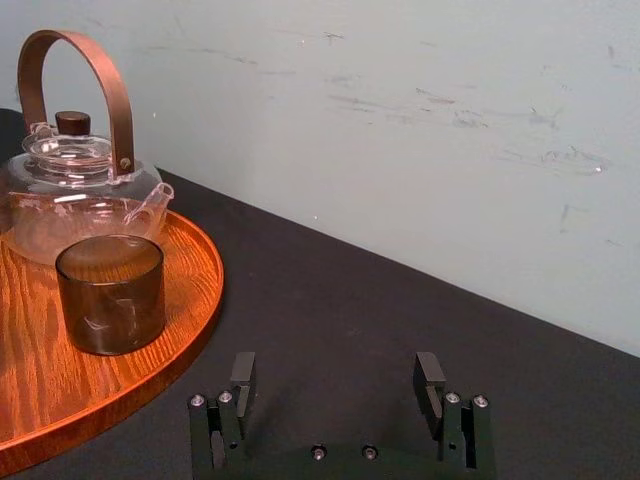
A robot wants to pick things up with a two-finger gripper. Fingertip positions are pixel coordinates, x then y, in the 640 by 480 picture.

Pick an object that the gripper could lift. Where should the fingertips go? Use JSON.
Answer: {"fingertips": [[42, 301], [178, 283]]}

